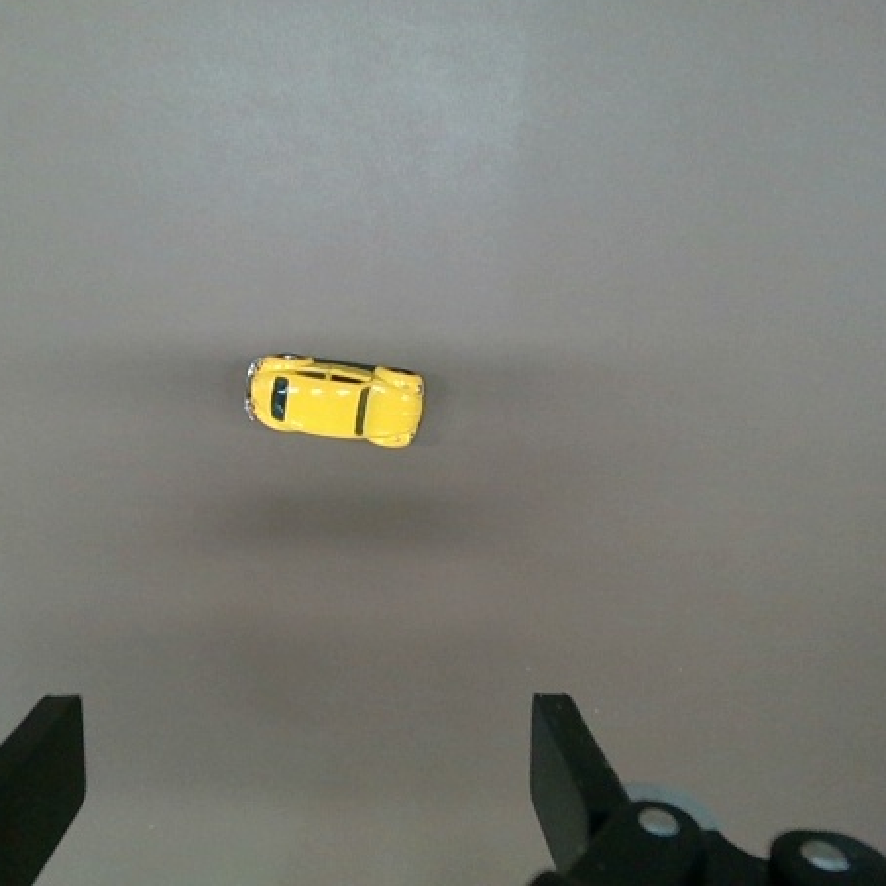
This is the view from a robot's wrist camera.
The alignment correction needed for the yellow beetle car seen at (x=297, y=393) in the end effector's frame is 0.025 meters to the left and 0.054 meters up.
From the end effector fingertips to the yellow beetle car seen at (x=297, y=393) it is 0.294 meters.
